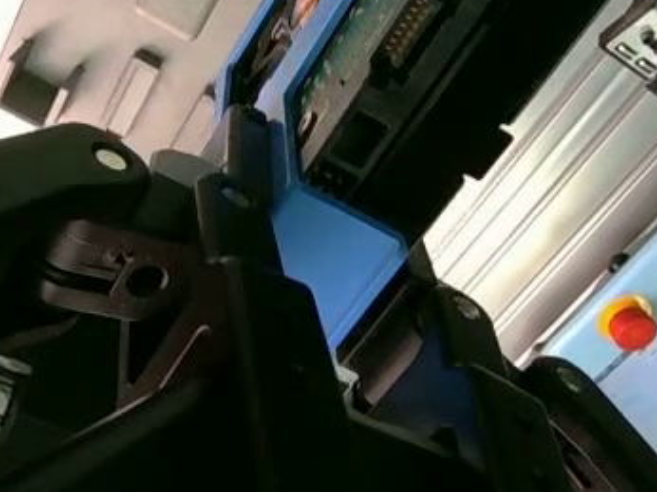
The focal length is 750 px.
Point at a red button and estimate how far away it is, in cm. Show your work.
Position in the image: (631, 329)
Opposite edges: (612, 315), (650, 340)
Size in the image = √((650 − 612)² + (340 − 315)²) = 45 px
Real size ≈ 3.0 cm
Depth = focal length × real size / size in the image = 750 × 3.0 / 45 = 50.0 cm
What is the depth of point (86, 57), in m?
0.458
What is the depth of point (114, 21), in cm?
44.7
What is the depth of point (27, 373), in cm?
131.5
